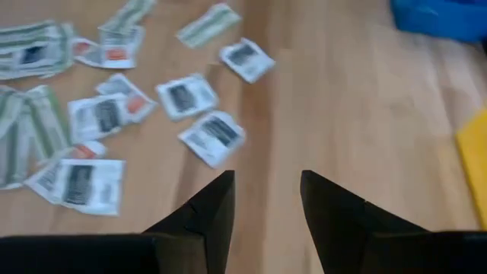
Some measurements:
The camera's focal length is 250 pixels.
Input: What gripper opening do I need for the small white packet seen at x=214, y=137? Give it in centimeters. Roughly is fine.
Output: 6
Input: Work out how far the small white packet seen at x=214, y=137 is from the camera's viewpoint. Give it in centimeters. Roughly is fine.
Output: 26
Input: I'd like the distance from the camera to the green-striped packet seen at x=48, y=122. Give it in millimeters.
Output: 243
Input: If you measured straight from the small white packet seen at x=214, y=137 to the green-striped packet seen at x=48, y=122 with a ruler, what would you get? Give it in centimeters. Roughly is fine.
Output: 17
